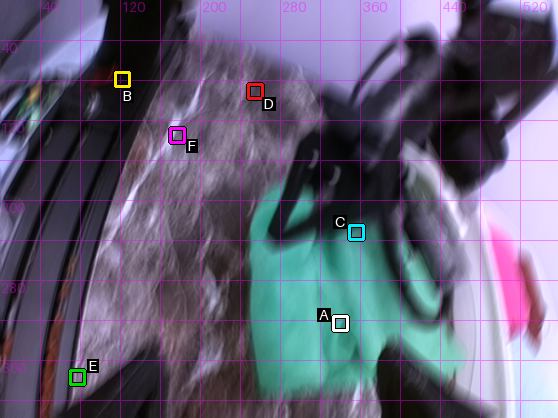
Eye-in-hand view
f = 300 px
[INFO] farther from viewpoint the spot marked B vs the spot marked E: the spot marked B
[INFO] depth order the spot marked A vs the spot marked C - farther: the spot marked C
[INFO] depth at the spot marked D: 362 millimeters
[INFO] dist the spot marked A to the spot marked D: 295 millimeters
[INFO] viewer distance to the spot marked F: 258 millimeters
